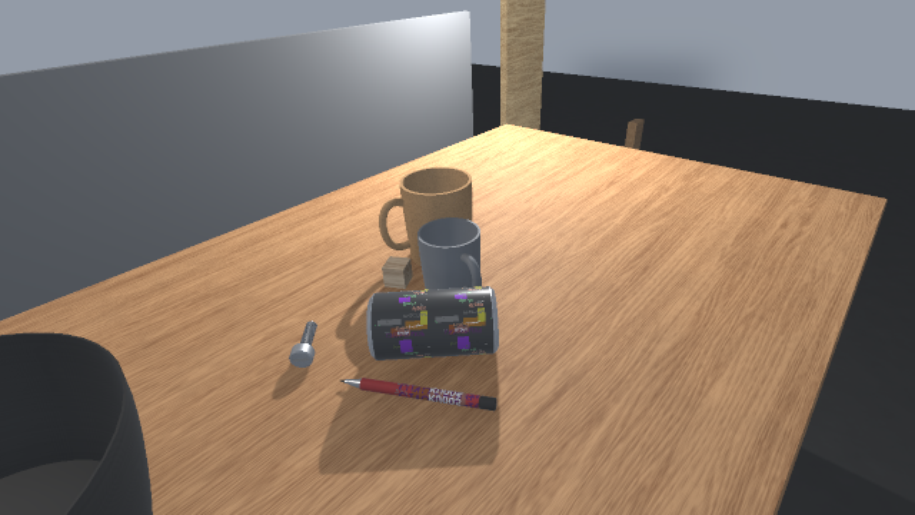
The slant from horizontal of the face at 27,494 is 0 degrees.
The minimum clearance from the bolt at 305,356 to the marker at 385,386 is 1.6 in.
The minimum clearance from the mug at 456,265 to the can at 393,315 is 0.4 in.
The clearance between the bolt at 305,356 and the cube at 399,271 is 4.0 in.
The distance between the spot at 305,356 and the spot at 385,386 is 3.6 in.
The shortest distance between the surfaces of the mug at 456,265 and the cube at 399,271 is 0.9 in.
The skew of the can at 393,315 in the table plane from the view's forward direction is 90 degrees.
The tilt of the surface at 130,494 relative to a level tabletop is 78 degrees.
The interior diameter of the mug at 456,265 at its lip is 2.6 in.
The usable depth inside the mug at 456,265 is 2.9 in.
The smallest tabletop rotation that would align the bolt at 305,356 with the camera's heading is 2 degrees.
